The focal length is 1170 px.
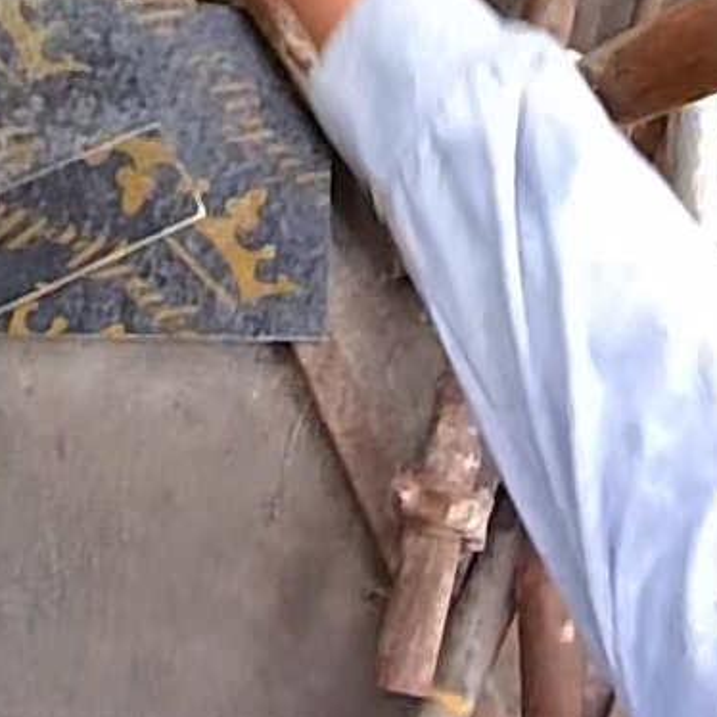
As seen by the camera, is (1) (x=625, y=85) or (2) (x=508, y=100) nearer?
(2) (x=508, y=100)

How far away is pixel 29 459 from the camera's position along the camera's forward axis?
106.1cm

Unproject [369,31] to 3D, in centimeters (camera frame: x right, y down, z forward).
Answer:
(0.3, -10.3, 36.1)

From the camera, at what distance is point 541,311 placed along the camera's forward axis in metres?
0.337

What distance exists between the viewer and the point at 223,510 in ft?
3.604

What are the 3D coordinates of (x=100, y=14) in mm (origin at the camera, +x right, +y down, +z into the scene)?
(-232, -309, 1025)

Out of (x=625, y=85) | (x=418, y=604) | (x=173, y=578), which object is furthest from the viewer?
(x=173, y=578)

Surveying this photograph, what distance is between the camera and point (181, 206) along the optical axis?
3.402 ft

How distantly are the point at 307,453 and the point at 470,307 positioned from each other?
0.764 metres

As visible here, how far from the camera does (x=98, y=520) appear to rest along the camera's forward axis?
42.45 inches

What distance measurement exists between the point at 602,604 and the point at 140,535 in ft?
2.678

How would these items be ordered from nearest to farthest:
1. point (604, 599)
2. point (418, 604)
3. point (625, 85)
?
point (604, 599), point (625, 85), point (418, 604)

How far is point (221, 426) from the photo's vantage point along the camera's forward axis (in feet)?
3.595

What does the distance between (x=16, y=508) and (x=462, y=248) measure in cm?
80.5

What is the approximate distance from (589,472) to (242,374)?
78.9 cm

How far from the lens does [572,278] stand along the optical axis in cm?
32.8

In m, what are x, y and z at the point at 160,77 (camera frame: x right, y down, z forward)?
(-0.178, -0.252, 1.030)

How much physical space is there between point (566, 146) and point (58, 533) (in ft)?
2.724

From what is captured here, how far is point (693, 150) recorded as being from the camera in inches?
38.40

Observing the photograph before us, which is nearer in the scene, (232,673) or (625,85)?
(625,85)

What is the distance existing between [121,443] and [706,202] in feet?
1.835

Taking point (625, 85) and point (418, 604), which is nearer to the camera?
point (625, 85)

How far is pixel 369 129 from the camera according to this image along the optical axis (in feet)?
1.206
